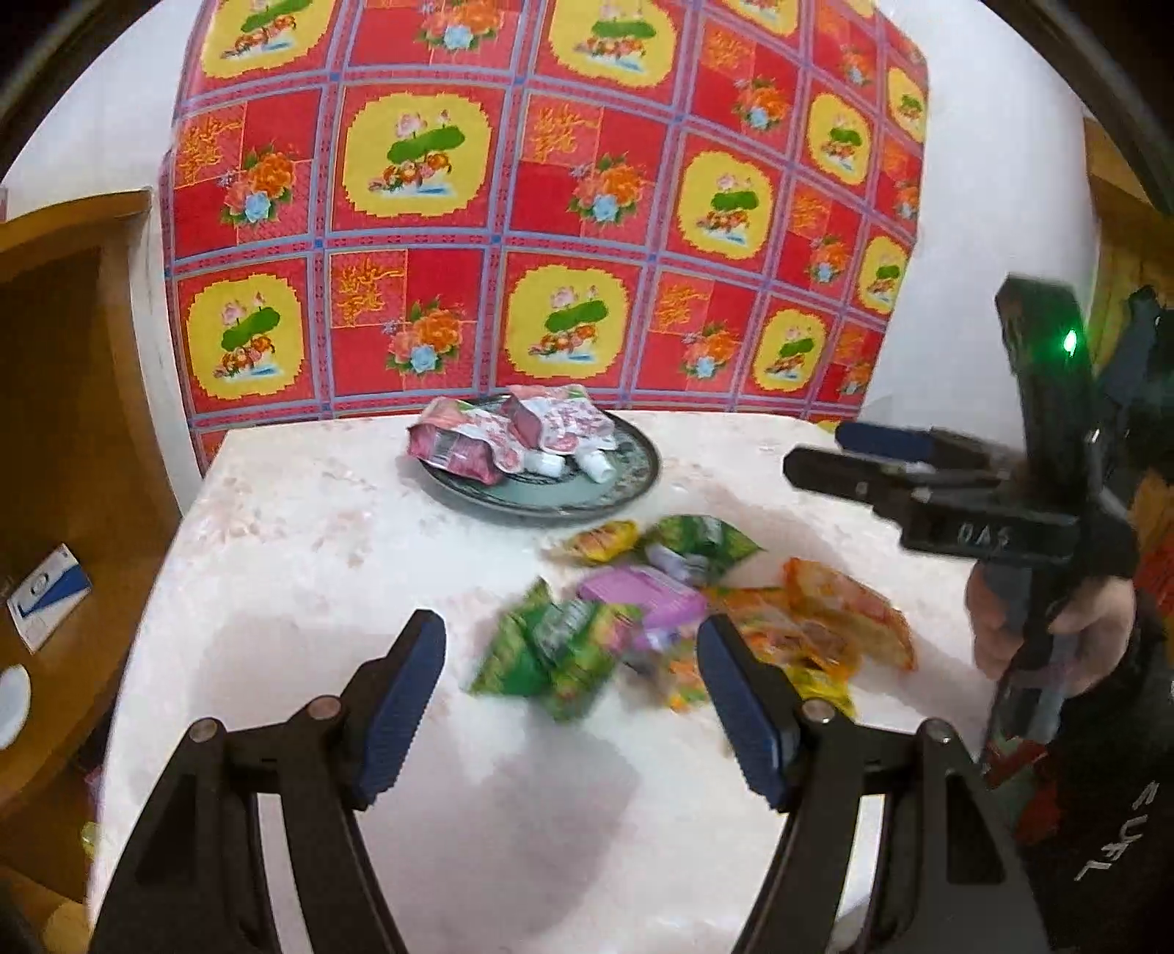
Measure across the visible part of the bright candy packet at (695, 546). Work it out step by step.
Physical span: about 4.6 cm
Opposite edges: (658, 522), (729, 569)
Apparent span = sqrt((729 - 658)^2 + (569 - 522)^2) = 85 px
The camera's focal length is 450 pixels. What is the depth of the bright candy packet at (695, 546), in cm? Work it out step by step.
Distance = focal length * physical span / apparent span = 450 * 4.6 / 85 = 24.4 cm
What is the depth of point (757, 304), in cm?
43.6
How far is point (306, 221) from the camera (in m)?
0.258
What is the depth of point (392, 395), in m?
0.379
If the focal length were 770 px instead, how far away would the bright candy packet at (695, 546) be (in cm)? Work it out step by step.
Distance = focal length * physical span / apparent span = 770 * 4.6 / 85 = 41.7 cm
